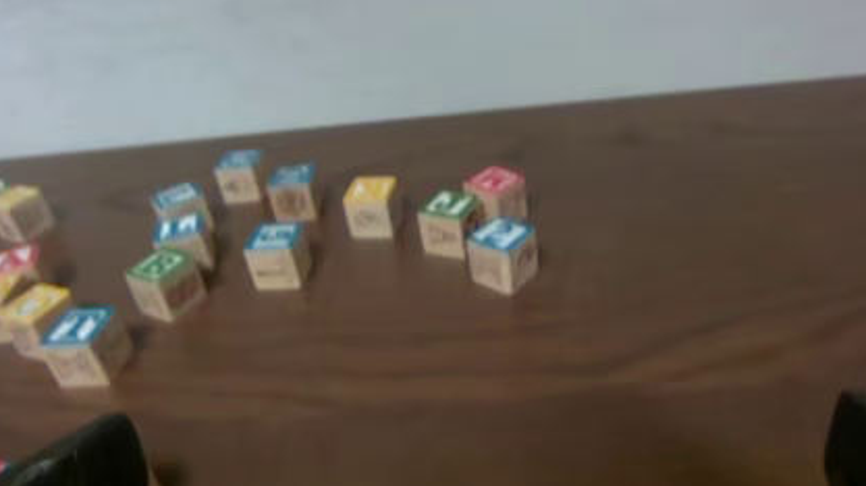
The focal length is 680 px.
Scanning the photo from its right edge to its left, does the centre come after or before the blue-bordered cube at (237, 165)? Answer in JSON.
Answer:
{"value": "before"}
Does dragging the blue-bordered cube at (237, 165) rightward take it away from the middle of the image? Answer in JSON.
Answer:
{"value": "no"}
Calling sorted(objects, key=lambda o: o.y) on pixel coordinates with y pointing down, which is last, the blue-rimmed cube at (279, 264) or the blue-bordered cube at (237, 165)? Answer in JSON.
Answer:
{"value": "the blue-rimmed cube"}
